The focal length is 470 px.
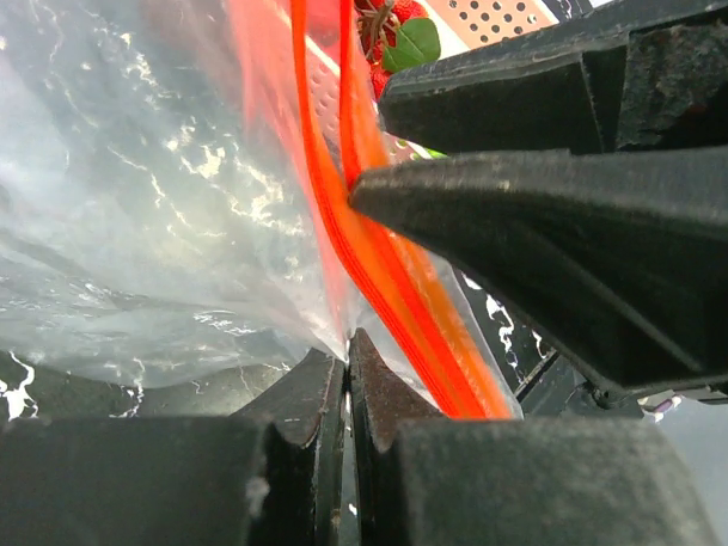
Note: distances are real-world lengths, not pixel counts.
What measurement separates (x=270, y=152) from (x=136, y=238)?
0.393ft

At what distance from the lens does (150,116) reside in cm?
32.8

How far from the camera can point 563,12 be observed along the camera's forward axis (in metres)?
0.555

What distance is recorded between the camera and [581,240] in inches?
3.33

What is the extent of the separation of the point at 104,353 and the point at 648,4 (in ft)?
1.047

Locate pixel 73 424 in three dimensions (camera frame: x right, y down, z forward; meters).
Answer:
(-0.021, 0.011, 0.033)

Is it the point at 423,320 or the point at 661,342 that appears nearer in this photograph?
the point at 661,342

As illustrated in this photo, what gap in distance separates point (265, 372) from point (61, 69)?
249 mm

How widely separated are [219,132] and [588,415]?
44.3 centimetres

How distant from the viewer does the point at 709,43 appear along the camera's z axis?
3.38 inches

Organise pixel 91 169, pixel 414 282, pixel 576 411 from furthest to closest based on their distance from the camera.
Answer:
1. pixel 576 411
2. pixel 91 169
3. pixel 414 282

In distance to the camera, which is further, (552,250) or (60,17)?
(60,17)

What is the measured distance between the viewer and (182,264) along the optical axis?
32.5 cm

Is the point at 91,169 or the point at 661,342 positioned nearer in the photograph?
the point at 661,342

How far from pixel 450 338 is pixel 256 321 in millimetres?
228

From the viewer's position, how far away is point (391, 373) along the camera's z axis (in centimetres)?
10.0

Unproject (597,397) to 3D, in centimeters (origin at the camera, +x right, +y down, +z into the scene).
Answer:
(24.1, 12.9, 48.7)

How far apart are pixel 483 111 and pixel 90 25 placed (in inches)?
12.96

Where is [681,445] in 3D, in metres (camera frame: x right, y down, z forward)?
(0.368, 0.199, 0.545)

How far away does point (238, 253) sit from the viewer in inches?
13.52

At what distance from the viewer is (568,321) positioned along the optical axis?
0.106 meters

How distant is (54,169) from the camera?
296mm

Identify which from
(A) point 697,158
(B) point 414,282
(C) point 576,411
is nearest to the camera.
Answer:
(A) point 697,158
